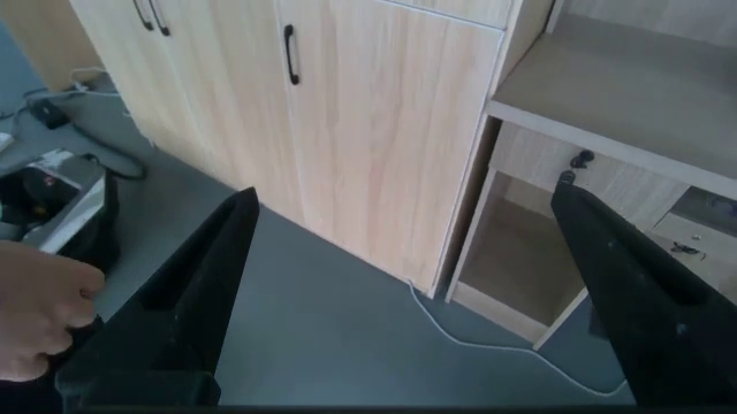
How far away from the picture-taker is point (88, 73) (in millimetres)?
1547

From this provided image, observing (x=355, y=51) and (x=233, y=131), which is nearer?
(x=355, y=51)

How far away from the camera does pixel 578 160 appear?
591mm

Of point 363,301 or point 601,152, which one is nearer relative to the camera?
point 601,152

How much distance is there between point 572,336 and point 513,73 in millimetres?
756

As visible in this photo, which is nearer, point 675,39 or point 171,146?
point 675,39

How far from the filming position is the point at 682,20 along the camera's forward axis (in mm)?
739

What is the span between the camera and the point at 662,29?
75.9cm

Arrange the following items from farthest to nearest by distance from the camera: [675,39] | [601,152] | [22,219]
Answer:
[22,219] > [675,39] > [601,152]

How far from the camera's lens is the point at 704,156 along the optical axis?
1.738 ft

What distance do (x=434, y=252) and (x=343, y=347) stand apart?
34.9 cm

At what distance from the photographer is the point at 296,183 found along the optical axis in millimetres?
1007

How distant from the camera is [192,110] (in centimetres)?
103.9

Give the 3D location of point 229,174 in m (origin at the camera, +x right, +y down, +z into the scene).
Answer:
(-0.424, -0.128, 1.164)

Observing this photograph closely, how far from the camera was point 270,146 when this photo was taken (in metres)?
0.96

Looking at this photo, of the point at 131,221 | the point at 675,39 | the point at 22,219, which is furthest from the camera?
the point at 131,221

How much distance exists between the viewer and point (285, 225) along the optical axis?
3.952ft

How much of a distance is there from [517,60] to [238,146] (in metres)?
0.73

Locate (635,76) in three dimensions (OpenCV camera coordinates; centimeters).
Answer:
(47.6, -24.7, 65.7)

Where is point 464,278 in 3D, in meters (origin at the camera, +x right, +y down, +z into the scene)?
(0.263, 0.170, 1.007)

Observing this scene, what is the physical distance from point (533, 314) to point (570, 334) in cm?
17.5

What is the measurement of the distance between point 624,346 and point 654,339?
1.2cm

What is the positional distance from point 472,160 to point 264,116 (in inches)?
19.93
